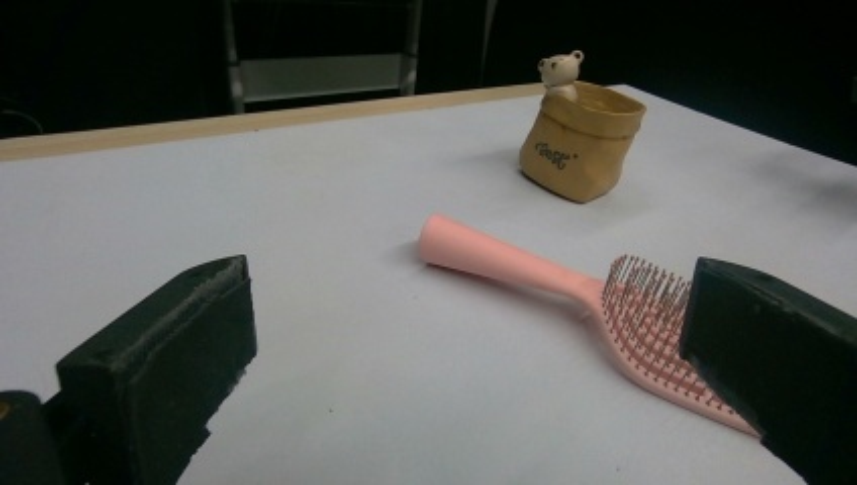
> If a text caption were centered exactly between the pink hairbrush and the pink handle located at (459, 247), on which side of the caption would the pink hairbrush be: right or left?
right
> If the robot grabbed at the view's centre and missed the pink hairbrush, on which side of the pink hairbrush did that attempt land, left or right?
left
